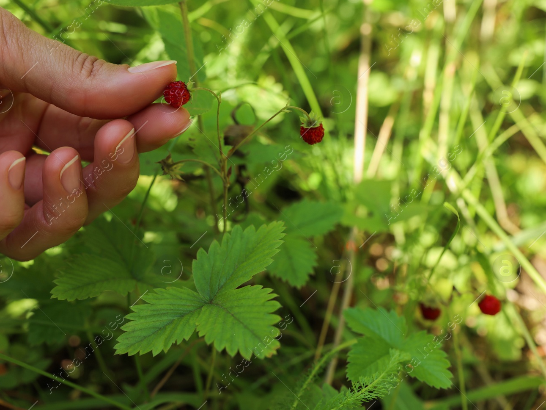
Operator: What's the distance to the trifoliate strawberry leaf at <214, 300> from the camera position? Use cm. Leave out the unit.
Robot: 18.4
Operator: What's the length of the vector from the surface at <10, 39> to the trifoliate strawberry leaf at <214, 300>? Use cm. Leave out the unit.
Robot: 12.7
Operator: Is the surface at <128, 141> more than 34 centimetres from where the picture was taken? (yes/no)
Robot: No
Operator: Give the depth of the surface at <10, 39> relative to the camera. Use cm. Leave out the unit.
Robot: 20.1
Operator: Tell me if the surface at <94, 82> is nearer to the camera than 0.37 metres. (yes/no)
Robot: Yes
